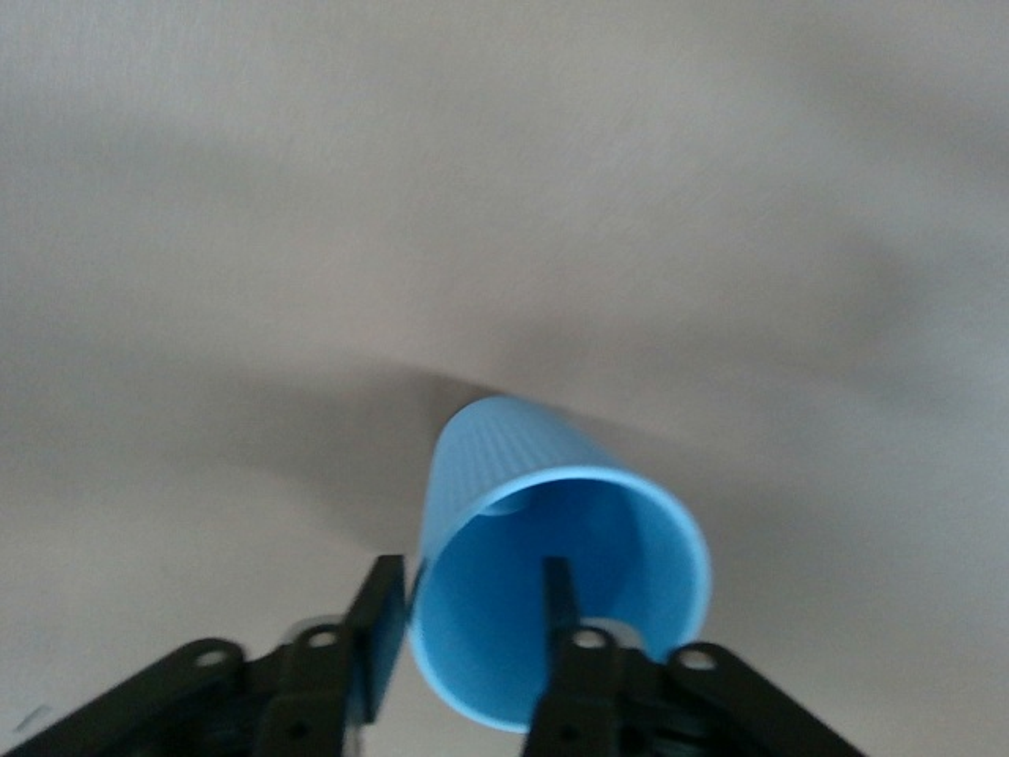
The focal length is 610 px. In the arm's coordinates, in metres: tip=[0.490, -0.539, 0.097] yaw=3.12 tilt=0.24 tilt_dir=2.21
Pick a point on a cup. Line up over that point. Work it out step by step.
Cup: at (650, 551)
Going straight down, the gripper lands at: (450, 473)
Offset right in the image ≈ 0.055 m
Offset up in the image ≈ 0.007 m, ignoring height (the point only appears below the landing spot because of the viewpoint)
Image right, in the arm's axes = (cos(yaw), sin(yaw)) = (cos(3.12), sin(3.12)) = (-1.000, 0.022)
Image up, in the arm's axes = (-sin(yaw), cos(yaw)) = (-0.022, -1.000)
Move = offset right * image right + offset up * image up = 0.055 * (-1.000, 0.022) + 0.007 * (-0.022, -1.000) = (-0.055, -0.006) m
Target = tip + move = (0.490, -0.539) + (-0.055, -0.006) = (0.435, -0.545) m
Length of the move = sqrt((-0.055)^2 + (-0.006)^2) = 0.055 m
Lined up before the move (within 0.02 m)? 0.055 >= 0.02, so no
